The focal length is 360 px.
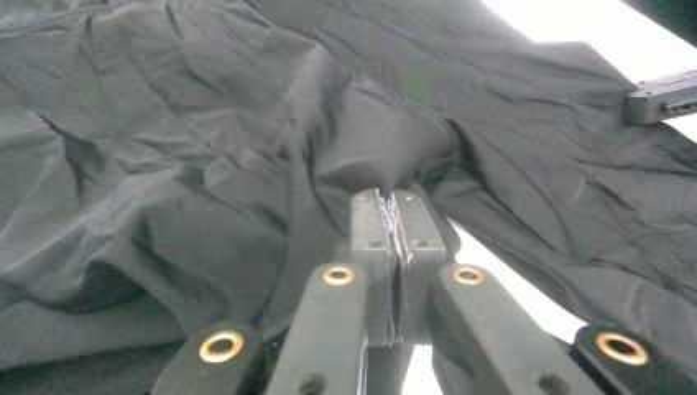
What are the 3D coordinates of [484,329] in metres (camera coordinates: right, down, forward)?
(0.022, 0.022, 0.058)

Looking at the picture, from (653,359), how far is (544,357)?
0.016 metres

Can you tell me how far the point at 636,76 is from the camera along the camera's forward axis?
287 mm

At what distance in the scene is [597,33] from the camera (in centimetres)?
30.5

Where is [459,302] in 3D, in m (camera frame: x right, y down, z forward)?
(0.020, 0.019, 0.064)

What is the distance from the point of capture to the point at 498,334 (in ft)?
0.187

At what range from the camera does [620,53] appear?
0.299m

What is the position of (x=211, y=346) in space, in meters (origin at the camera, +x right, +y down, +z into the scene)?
(-0.022, 0.024, 0.057)

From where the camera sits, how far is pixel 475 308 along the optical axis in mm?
63

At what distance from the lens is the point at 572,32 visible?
295mm

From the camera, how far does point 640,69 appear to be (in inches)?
11.56

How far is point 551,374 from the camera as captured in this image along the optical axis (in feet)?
0.161

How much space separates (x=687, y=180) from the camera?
0.232 meters
